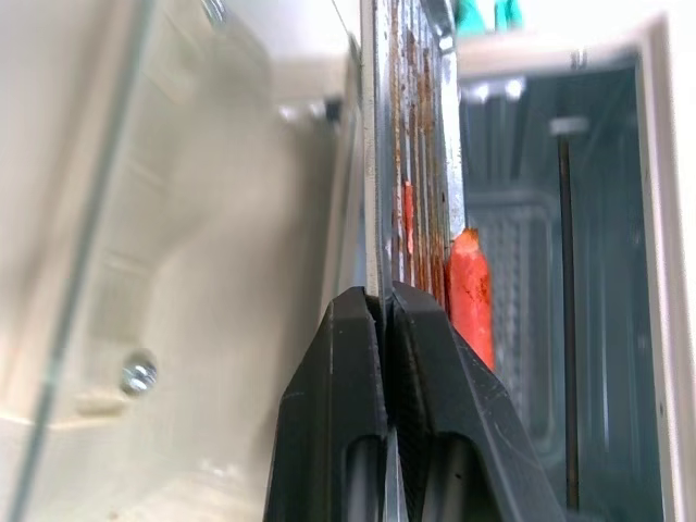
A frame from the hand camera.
Is it the case that the surface at [430, 461] lies farther from the camera than the surface at [35, 306]? (yes/no)
=> No.
Say which is more distant from the camera: the surface at [62, 252] or the surface at [468, 348].
=> surface at [62, 252]
For this image, is the surface at [47, 175] less than 16 centimeters away from the camera? (yes/no)
=> Yes.
What's the spatial distance between the surface at [430, 461] and the surface at [491, 419]? (Unit: cm) Just the number.
=> 1.0
